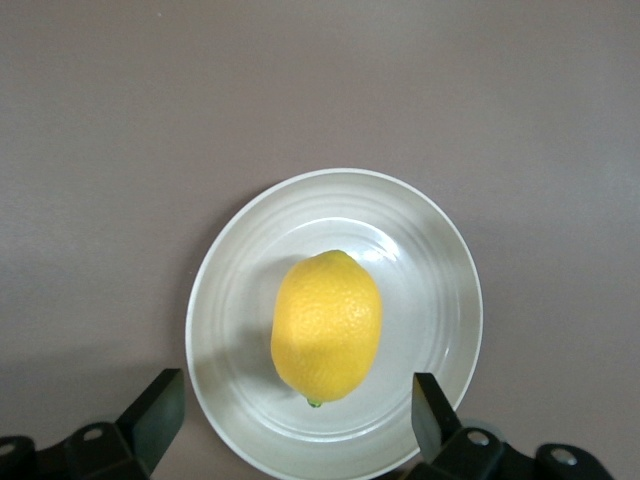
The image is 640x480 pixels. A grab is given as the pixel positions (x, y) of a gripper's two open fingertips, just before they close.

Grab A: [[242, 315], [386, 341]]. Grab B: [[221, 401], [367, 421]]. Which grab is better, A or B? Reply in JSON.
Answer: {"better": "A", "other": "slips"}

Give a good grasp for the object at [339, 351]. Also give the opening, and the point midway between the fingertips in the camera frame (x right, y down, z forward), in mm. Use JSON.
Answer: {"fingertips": [[242, 329], [389, 328]], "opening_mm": 87, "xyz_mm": [-2, 48, 221]}

